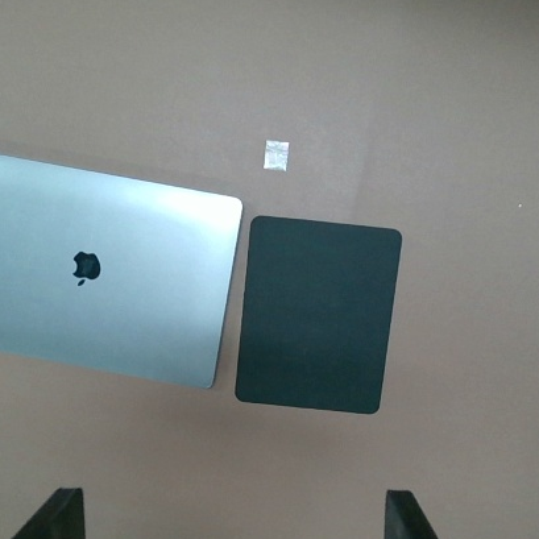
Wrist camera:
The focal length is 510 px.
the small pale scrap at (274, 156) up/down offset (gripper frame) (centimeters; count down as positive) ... -18.9
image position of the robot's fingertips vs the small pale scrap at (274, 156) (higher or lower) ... lower
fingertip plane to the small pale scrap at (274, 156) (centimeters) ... 39.1
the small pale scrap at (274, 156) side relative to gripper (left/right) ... right
